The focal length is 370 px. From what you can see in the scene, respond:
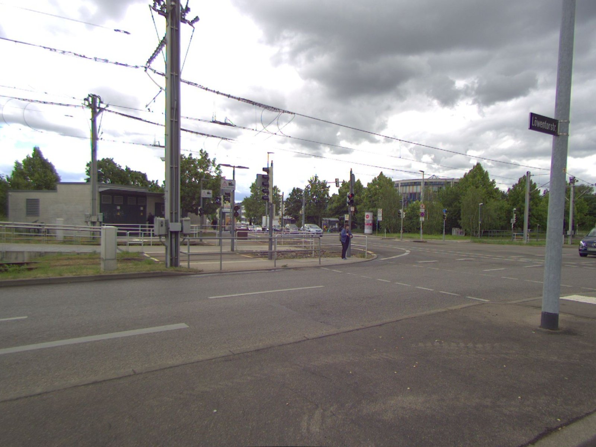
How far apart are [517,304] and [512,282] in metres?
3.67

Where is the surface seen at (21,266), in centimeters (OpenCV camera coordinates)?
(-784, 117, 1020)

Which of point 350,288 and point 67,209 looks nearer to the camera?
point 350,288

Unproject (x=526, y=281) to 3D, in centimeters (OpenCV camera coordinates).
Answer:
(631, 154, 1030)

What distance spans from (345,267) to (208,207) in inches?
869

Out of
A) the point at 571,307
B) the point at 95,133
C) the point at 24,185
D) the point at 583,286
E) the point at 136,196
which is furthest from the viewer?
the point at 24,185

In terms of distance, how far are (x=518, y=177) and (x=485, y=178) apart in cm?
623

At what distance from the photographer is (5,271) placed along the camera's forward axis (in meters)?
8.96

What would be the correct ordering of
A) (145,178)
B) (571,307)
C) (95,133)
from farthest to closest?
(145,178)
(95,133)
(571,307)

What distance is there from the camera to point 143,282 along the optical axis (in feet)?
27.9

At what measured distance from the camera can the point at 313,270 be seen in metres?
11.1

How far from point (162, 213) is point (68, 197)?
20.5m

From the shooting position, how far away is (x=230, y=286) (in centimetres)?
838

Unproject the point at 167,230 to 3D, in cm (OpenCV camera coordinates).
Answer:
(-394, 21, 1096)

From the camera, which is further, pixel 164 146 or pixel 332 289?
pixel 164 146

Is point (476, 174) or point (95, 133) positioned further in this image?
point (476, 174)

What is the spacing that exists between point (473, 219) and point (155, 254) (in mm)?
51681

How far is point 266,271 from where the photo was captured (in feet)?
35.3

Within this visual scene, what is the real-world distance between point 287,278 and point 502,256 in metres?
13.3

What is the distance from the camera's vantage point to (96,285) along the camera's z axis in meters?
8.03

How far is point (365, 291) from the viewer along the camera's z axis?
8124 mm

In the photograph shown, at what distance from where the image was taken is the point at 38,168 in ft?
131

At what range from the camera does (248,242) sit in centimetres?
2376
